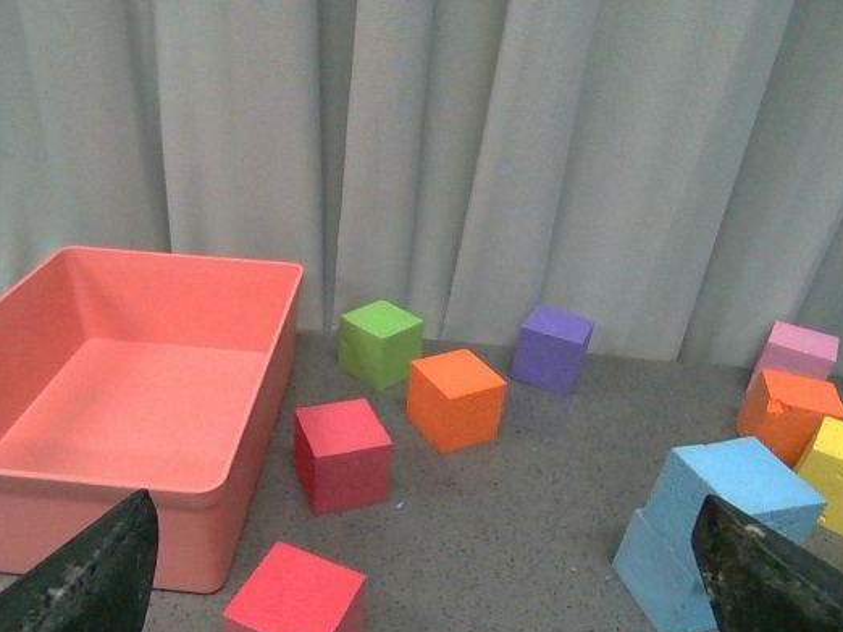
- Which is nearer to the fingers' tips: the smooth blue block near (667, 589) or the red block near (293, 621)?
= red block
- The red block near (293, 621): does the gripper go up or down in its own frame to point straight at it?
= down
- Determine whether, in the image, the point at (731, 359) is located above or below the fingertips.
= above
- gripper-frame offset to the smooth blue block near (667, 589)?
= 18.4 cm to the right, 23.8 cm down, 20.9 cm forward
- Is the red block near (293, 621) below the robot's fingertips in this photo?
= yes
